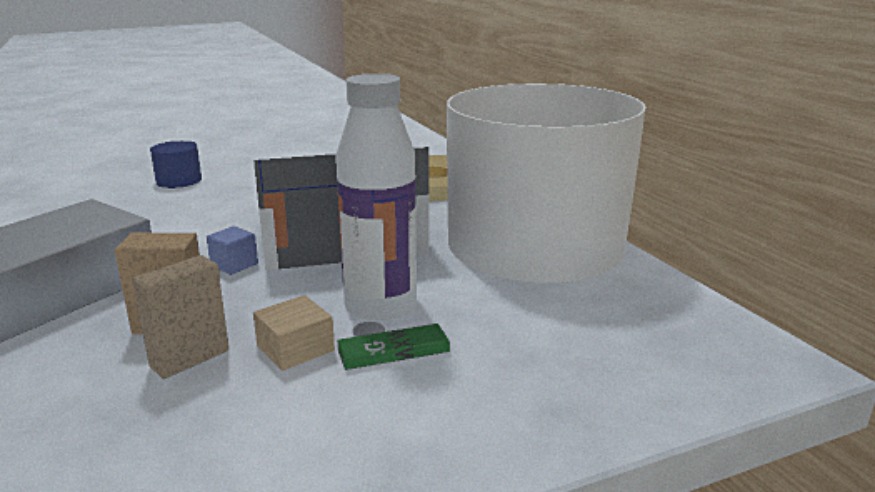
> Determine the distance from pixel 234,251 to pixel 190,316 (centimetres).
About 11 cm.
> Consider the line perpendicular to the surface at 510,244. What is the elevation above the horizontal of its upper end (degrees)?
About 1 degree.
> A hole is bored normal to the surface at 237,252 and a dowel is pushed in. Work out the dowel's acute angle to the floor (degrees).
About 0 degrees.
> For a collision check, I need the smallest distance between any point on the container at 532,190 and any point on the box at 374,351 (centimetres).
About 9 cm.
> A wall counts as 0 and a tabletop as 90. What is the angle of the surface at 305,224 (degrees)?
About 0 degrees.
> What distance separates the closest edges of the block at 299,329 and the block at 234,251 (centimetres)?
About 9 cm.
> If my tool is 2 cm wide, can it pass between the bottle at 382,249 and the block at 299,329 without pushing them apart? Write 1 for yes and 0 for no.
1
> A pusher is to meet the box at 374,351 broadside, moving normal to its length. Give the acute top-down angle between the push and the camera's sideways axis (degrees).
About 71 degrees.
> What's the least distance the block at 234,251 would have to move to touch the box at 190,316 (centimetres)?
About 8 cm.
